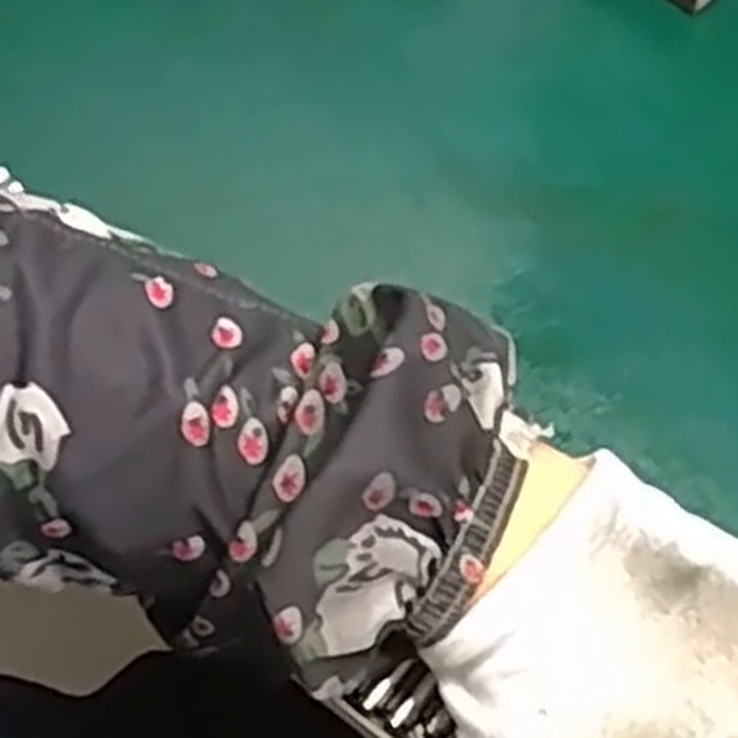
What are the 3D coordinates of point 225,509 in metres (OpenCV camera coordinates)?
(-0.030, 0.029, 0.243)

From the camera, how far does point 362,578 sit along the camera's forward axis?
0.776ft

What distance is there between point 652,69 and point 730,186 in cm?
5.6

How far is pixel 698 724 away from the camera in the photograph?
24.7 cm

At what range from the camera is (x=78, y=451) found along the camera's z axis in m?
0.24

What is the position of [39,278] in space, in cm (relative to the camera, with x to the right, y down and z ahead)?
(-6.7, -1.9, 23.7)

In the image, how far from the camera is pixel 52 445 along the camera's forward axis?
0.24 metres

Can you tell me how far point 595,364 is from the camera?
0.34 m

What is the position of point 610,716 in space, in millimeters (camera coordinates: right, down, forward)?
(51, 73, 246)

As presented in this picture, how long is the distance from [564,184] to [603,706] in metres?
0.18

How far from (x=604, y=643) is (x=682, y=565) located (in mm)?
31

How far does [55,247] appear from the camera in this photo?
244 millimetres

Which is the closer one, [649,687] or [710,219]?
[649,687]

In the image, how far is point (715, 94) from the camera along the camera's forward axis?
0.38 metres

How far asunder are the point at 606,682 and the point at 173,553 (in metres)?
0.10

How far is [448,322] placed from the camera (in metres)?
0.27

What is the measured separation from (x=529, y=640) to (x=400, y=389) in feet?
0.20

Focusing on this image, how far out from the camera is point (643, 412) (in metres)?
0.33

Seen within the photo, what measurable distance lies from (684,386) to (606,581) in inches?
3.79
